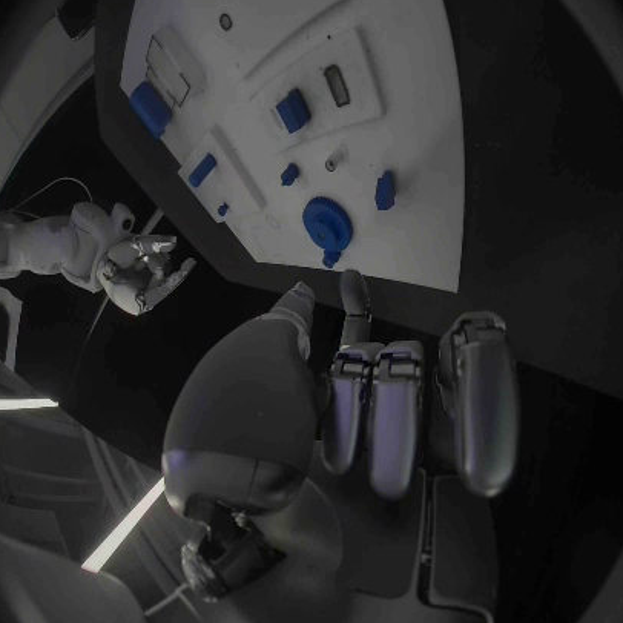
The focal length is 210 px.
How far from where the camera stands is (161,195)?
0.442 m

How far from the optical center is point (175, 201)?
42.9 centimetres

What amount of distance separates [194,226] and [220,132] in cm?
35.3

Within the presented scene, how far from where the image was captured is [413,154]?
130mm

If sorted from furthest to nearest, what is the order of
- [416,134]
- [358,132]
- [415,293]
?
[415,293]
[358,132]
[416,134]

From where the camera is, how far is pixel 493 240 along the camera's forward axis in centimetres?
14.0

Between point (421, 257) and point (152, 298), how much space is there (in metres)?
0.379

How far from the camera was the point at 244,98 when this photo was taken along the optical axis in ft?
0.515

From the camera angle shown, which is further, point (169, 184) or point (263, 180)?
point (169, 184)

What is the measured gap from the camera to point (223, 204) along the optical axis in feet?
0.979

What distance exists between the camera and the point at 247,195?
0.828ft

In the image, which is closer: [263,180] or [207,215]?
[263,180]

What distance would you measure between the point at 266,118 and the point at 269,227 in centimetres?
16.1

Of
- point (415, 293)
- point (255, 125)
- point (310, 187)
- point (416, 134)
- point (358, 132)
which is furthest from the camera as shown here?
point (415, 293)

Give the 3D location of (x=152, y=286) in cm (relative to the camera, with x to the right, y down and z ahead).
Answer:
(-25.6, -3.6, 27.8)

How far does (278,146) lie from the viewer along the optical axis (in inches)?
7.07

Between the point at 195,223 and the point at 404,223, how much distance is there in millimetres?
493

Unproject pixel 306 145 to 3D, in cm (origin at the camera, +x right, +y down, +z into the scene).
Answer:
(-0.6, -12.6, 17.4)

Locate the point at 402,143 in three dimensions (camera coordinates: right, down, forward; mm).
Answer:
(68, -102, 129)

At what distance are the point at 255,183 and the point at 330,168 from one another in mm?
128

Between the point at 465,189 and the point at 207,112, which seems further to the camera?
the point at 207,112

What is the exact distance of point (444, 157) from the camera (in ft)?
0.387
